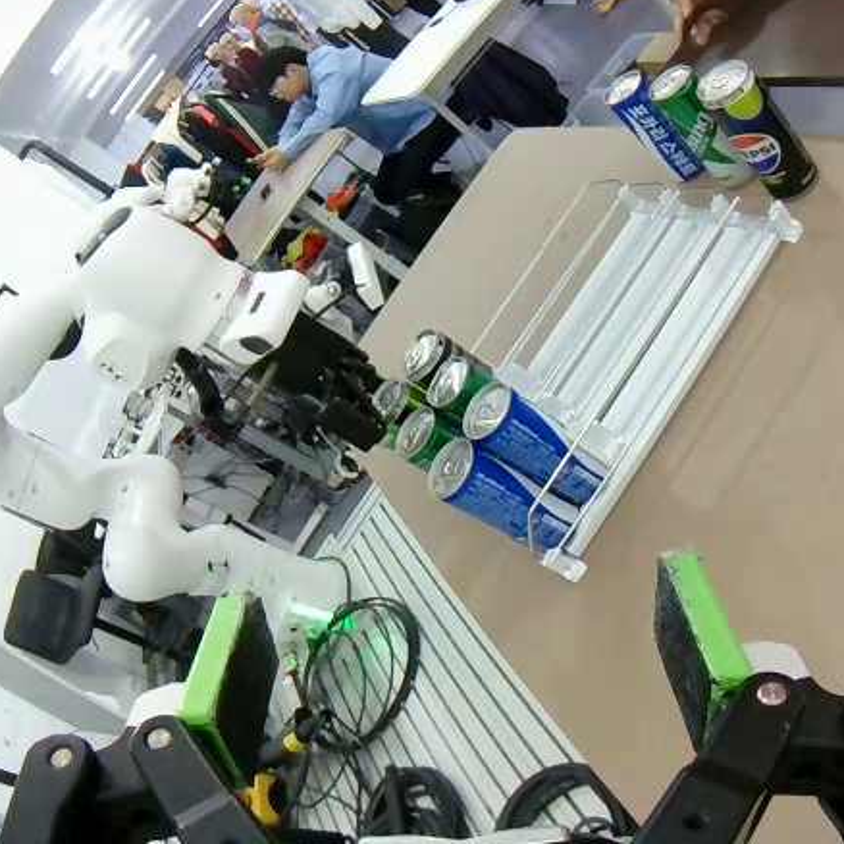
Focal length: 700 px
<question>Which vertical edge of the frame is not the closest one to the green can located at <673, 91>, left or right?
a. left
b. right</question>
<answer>a</answer>
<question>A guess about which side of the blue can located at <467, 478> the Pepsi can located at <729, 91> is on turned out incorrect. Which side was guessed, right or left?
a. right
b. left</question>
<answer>b</answer>
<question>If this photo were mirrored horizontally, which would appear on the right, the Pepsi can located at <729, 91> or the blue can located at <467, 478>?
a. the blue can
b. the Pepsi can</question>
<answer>a</answer>
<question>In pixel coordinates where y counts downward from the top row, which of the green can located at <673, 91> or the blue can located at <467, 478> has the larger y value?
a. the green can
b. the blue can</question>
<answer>b</answer>
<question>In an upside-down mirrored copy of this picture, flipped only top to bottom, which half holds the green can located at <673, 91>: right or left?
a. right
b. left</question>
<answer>a</answer>
